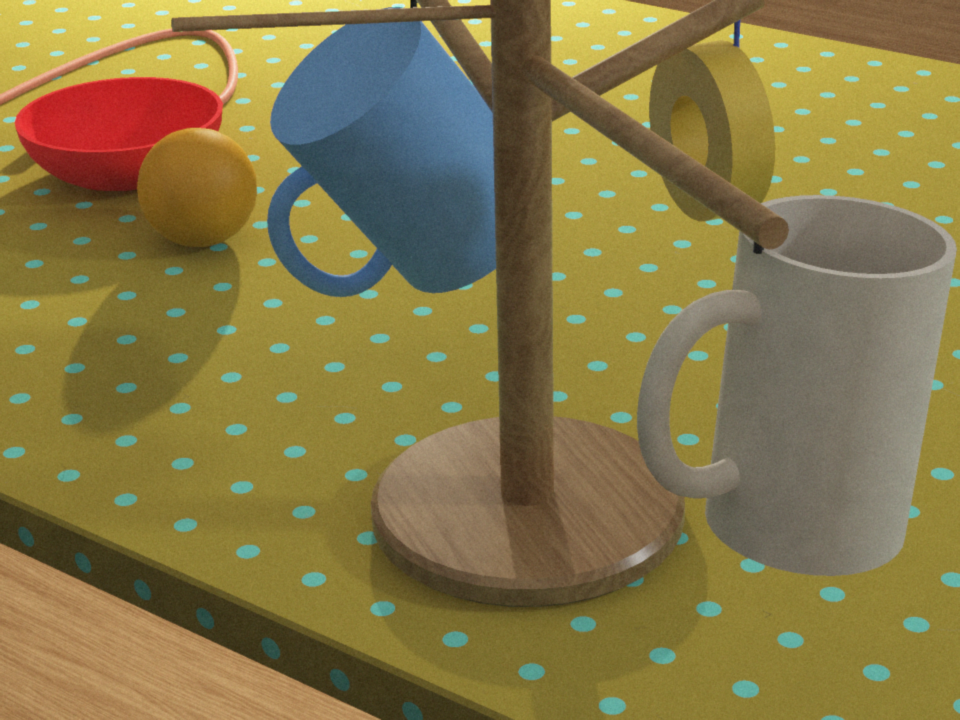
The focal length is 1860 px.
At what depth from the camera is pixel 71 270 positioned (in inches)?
40.68

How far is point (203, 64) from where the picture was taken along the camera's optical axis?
132.5 centimetres

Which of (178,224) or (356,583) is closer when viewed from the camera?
(356,583)

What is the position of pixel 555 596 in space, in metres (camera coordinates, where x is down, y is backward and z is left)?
(0.094, -0.743, -0.030)

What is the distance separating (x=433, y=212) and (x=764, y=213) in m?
0.284

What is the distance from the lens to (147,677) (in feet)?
6.961

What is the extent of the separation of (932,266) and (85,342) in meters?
0.527

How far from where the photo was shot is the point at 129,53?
135.0 cm

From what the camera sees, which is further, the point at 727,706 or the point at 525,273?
the point at 525,273

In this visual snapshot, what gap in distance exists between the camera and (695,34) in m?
0.723

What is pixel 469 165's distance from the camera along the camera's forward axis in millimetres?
810

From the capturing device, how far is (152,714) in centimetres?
206.4

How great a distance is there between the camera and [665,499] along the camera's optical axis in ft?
2.592

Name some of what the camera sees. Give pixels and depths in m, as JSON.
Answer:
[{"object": "bowl", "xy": [111, 126], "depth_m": 1.185}]

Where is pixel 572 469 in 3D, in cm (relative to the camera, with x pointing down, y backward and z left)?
(4.8, -81.3, -4.0)

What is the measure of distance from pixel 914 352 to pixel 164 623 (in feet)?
5.756

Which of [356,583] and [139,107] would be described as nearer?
[356,583]

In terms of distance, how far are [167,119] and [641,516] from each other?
532 millimetres
